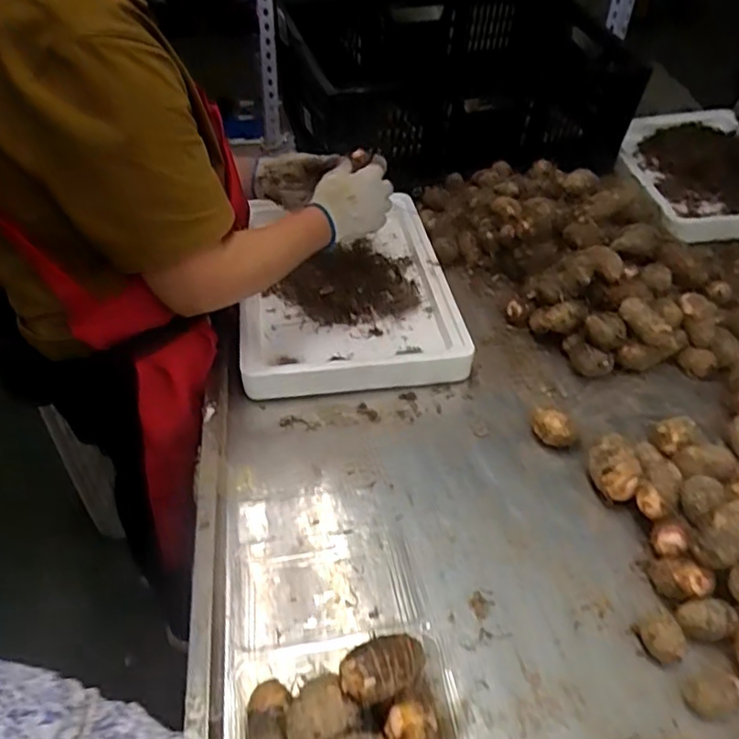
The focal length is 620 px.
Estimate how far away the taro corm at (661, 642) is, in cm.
54.6
